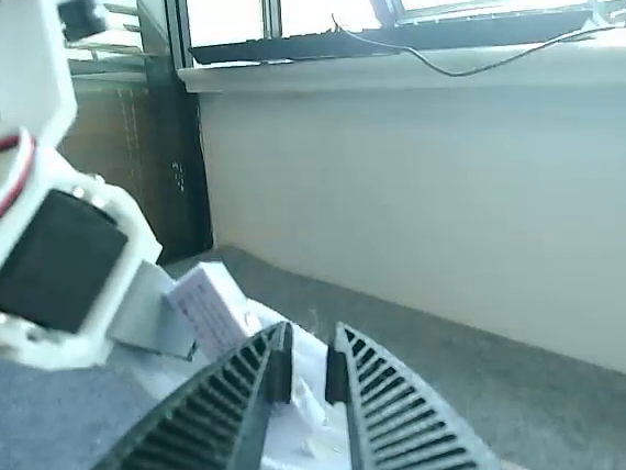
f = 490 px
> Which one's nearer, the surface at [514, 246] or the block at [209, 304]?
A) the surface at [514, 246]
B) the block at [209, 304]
B)
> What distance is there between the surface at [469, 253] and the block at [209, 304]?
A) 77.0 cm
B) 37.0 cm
B)
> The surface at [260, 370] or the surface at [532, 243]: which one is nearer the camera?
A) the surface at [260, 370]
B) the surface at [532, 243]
A)
